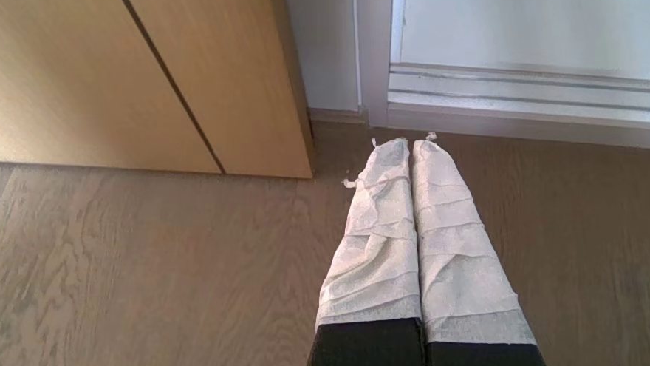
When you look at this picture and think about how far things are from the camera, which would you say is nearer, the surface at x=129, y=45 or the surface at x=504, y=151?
the surface at x=129, y=45
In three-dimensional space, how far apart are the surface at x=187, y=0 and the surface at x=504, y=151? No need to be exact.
608 mm
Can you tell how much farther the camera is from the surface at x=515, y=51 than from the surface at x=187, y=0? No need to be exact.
368 mm
